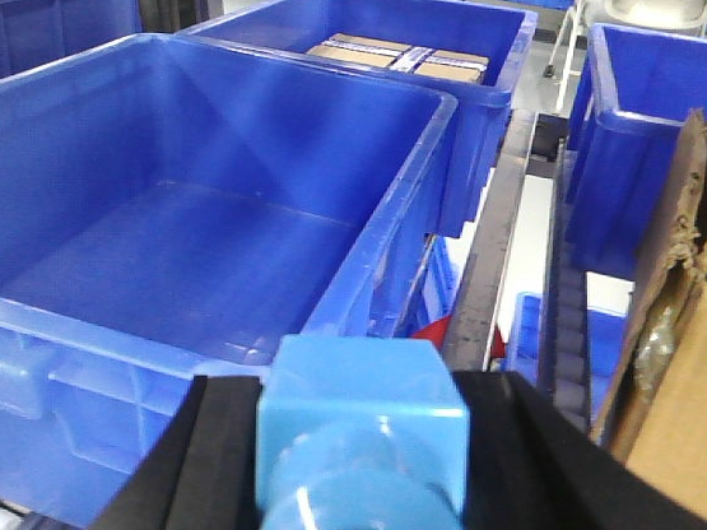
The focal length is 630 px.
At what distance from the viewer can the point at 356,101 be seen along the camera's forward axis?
602mm

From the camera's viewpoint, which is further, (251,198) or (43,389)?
(251,198)

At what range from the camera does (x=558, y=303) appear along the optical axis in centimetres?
61.8

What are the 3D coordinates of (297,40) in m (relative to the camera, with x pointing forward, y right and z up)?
(0.950, -0.085, 0.341)

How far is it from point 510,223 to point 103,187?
409 millimetres

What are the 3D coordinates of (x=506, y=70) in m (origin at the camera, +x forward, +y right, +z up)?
(0.668, 0.162, 0.206)

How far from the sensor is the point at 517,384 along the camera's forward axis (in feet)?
0.36

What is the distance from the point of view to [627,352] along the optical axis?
34.5 centimetres

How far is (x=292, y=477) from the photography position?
0.278ft

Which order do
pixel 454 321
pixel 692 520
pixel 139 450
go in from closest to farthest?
pixel 692 520, pixel 139 450, pixel 454 321

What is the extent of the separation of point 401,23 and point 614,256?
1.878 feet

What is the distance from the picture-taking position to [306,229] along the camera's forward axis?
65.4 cm

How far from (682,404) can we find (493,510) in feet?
0.94

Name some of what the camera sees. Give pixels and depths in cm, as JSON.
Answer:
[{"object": "light-blue block", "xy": [359, 404], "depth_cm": 9.0}, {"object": "blue bin", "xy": [98, 385], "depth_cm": 26.5}]

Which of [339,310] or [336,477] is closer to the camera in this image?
[336,477]

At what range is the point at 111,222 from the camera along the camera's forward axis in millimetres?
625

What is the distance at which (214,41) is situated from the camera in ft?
2.09

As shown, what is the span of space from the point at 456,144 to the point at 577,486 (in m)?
0.56
